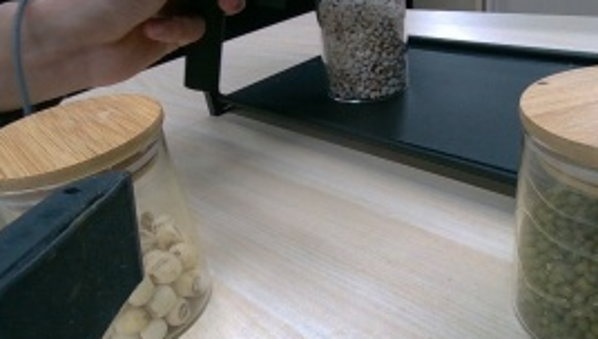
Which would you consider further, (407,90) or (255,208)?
(407,90)

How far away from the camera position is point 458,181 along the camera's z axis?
0.818ft

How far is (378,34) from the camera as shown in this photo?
0.334 m

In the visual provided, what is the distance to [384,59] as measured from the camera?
0.341 metres

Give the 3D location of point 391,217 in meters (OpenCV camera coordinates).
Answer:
(0.044, 0.023, 0.231)

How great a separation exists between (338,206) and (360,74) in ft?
0.438

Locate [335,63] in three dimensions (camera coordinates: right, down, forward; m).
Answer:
(0.027, -0.078, 0.353)

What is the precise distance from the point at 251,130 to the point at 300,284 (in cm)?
17.0

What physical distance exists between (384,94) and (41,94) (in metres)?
0.218

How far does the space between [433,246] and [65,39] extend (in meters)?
0.220

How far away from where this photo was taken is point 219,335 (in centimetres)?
18.4

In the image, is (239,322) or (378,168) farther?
(378,168)

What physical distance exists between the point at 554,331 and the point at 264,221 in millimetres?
139

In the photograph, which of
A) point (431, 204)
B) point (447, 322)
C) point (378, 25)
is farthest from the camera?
point (378, 25)

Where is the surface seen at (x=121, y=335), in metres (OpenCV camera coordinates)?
(-0.061, 0.058, 0.173)

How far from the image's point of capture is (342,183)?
0.871ft

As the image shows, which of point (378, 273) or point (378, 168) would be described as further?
point (378, 168)

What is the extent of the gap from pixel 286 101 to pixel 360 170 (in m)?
0.116

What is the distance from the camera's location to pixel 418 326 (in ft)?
0.560

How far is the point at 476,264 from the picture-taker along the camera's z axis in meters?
0.193

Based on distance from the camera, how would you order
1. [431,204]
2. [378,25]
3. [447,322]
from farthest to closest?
[378,25]
[431,204]
[447,322]

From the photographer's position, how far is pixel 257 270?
212mm

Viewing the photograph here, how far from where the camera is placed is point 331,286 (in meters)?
0.196
